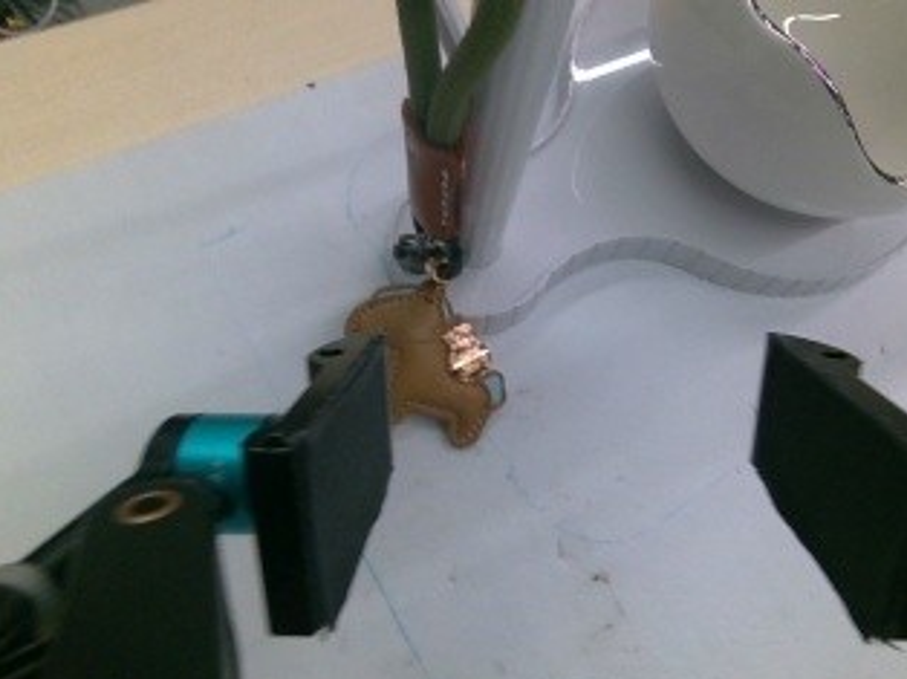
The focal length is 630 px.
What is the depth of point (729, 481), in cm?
22.1
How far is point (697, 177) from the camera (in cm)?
24.3
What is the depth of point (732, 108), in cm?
19.2
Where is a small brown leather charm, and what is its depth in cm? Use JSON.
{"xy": [449, 385], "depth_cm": 20.4}
